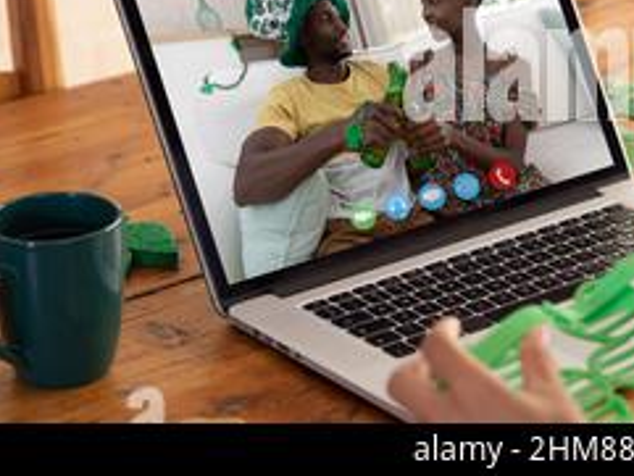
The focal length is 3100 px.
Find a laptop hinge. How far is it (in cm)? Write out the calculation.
Location: (424, 240)
Opposite edges: (253, 293), (606, 182)
Size in pixels = sqrt((606 - 253)^2 + (293 - 182)^2) = 370 px
Physical size: about 24.3 cm
Distance from the camera = focal length * physical size / size in pixels = 3100 * 24.3 / 370 = 203.6 cm
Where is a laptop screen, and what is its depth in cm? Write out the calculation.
Location: (366, 77)
Opposite edges: (156, 109), (582, 46)
Size in pixels = sqrt((582 - 156)^2 + (109 - 46)^2) = 431 px
Physical size: about 28.7 cm
Distance from the camera = focal length * physical size / size in pixels = 3100 * 28.7 / 431 = 206.4 cm
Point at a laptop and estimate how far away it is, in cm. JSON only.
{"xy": [406, 232], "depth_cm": 204.7}
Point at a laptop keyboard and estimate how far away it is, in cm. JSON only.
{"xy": [485, 280], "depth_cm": 199.6}
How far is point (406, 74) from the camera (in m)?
2.080
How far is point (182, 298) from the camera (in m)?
2.031
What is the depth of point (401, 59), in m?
2.081
